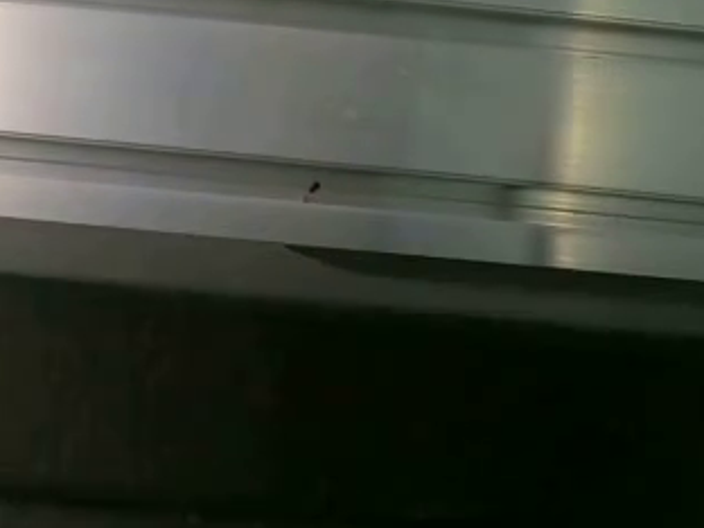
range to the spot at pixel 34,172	0.21 metres
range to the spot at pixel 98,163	0.21 metres
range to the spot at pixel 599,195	0.23 metres
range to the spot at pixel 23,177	0.21 metres
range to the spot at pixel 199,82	0.21 metres
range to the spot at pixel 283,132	0.21 metres
